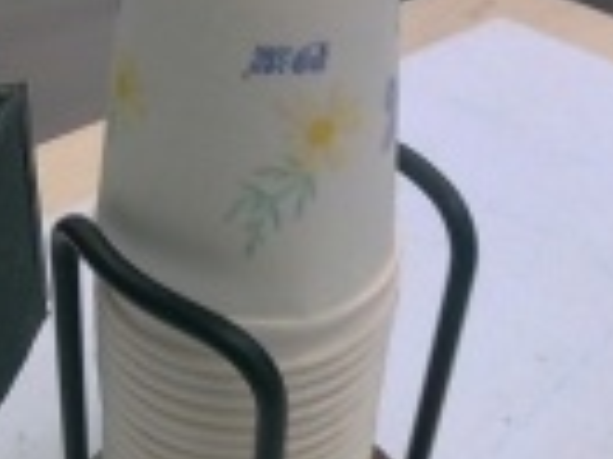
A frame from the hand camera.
| d(the surface at (406,201), the surface at (76,67)) | 1.457 m |
| the surface at (76,67) distance from lens | 1.818 m |
| closer: the surface at (234,150) or the surface at (406,201) | The surface at (234,150) |
| the surface at (554,220) range from camera | 0.467 m |
| closer: the surface at (369,67) or the surface at (545,354) | The surface at (369,67) |
| the surface at (229,345) distance to camera | 0.195 m |
| 3D dist the surface at (229,345) to the surface at (554,220) | 0.303 m |
